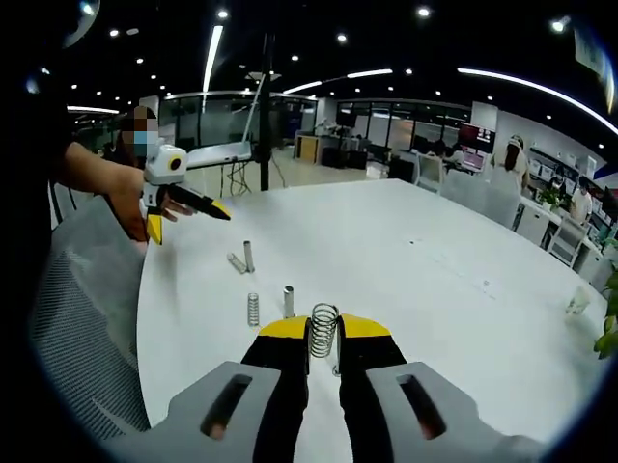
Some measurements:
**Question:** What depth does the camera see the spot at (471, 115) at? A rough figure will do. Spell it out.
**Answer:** Three hundred thirty-eight centimetres.

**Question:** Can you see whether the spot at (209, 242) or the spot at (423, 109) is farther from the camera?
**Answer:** The spot at (423, 109).

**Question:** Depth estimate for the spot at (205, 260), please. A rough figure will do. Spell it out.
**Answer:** Thirty-five centimetres.

